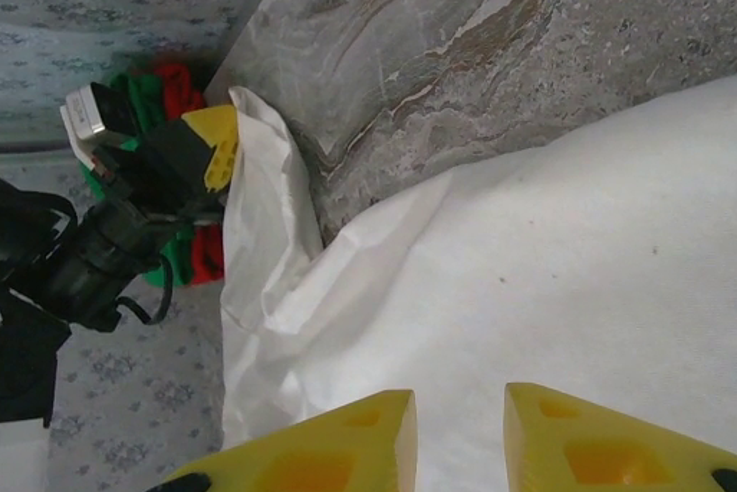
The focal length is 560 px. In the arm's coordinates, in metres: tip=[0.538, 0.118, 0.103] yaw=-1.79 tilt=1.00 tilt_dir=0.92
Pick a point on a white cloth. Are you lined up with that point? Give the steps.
White cloth: at (693, 266)
Going straight down, the gripper lands at: (724, 318)
Offset right in the picture ≈ -0.009 m
Offset up in the picture ≈ 0.012 m
Picture right, in the arm's axes = (cos(yaw), sin(yaw)) = (cos(-1.79), sin(-1.79)) = (-0.217, -0.976)
Picture up, in the arm's axes = (-sin(yaw), cos(yaw)) = (0.976, -0.217)
Move = offset right × picture right + offset up × picture up = -0.009 × (-0.217, -0.976) + 0.012 × (0.976, -0.217) = (0.014, 0.006) m
New position = tip + move = (0.538, 0.118) + (0.014, 0.006) = (0.552, 0.124) m
Length of the move = √(0.014² + 0.006²) = 0.015 m
Lined up (within 0.02 m)? 0.015 < 0.02, so yes
